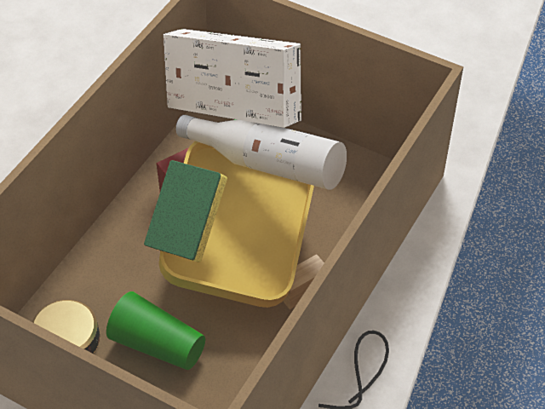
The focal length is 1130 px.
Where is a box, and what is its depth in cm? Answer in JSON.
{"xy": [233, 77], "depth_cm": 141.6}
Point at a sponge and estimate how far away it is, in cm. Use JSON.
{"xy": [186, 210], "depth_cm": 138.7}
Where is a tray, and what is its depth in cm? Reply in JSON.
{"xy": [245, 235], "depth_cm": 147.1}
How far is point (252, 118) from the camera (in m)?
1.42
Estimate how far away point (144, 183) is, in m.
1.62
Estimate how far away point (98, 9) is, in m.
1.85
